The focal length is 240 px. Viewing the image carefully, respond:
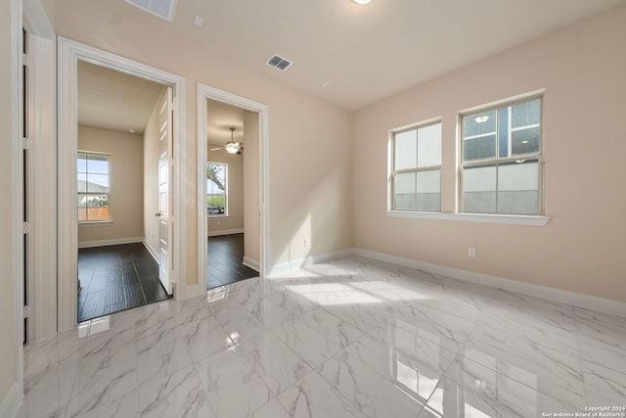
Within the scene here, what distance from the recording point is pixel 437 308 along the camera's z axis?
248cm

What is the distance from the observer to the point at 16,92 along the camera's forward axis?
1.30 meters

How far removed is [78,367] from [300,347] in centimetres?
152

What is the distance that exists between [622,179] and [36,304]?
535cm

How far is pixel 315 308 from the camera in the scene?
8.21 ft

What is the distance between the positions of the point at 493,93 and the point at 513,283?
2.41 metres

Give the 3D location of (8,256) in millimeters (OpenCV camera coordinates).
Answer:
(-1583, 249, 1227)

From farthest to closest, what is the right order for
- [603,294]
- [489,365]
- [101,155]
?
[101,155] → [603,294] → [489,365]

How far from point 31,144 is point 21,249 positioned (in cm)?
106

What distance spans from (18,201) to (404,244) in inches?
167

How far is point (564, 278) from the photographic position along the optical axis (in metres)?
2.59

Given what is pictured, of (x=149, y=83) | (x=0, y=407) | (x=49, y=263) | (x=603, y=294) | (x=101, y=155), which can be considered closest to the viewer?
(x=0, y=407)

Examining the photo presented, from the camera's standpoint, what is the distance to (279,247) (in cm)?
371

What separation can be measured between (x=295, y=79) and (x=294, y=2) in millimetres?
1360

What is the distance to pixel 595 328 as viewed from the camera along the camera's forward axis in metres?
2.09

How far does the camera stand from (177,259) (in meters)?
2.69

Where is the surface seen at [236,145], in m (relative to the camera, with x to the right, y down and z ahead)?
(-1.99, -1.65, 6.12)

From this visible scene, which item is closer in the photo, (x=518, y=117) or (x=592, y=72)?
(x=592, y=72)

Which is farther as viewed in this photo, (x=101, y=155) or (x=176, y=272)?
(x=101, y=155)

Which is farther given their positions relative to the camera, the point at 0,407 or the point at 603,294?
the point at 603,294

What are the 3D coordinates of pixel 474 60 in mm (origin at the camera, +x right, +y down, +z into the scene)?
(2125, -1952, 3100)

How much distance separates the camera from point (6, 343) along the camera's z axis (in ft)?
3.92

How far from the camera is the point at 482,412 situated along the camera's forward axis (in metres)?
1.27
